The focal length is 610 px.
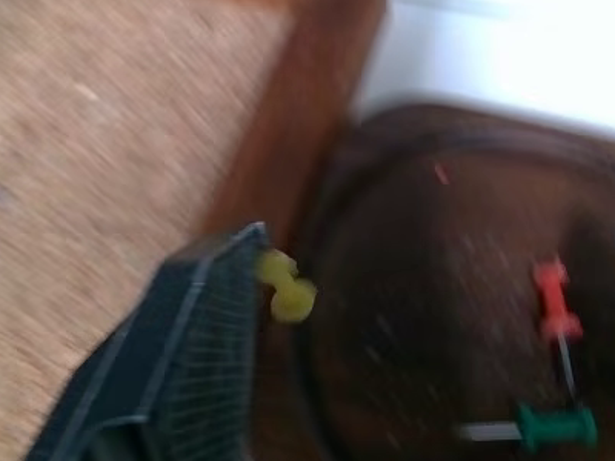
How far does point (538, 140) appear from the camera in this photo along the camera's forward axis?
0.133 m

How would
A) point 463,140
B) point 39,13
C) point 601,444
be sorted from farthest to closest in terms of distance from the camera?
point 39,13 > point 463,140 > point 601,444

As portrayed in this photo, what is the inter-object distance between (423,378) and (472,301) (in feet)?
0.059

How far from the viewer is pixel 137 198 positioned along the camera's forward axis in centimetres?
13.2

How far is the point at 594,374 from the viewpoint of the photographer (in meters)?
0.111

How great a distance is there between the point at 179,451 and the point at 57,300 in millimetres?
68

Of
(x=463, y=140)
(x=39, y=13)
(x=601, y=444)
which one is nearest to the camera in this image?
(x=601, y=444)

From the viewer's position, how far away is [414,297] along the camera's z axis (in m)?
0.119

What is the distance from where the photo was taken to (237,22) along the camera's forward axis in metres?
0.150

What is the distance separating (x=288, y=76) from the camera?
0.459 feet

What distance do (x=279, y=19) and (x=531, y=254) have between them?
83 mm

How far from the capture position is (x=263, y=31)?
148 millimetres

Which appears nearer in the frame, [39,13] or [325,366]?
[325,366]

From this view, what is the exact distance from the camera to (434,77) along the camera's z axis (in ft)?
0.483

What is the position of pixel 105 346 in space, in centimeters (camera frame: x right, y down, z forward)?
(-2.2, 1.3, 6.9)

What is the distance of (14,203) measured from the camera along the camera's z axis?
0.439 ft

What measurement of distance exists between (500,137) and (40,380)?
10.6cm

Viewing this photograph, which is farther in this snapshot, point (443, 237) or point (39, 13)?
point (39, 13)

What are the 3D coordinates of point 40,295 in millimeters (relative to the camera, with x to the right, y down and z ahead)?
(-53, 13, 124)

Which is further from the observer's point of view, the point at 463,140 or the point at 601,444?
the point at 463,140

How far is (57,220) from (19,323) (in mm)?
22

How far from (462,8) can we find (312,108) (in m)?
0.057

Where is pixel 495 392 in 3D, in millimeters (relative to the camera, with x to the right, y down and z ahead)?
(35, 30, 112)
